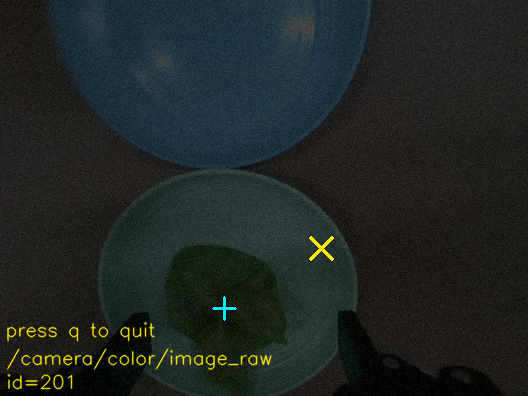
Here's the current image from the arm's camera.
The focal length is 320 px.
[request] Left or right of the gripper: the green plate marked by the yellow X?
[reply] Right.
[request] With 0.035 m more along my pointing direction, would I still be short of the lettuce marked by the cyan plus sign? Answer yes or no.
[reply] Yes.
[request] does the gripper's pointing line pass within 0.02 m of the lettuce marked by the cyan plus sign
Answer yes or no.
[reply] No.
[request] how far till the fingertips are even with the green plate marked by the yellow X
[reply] 0.082 m.
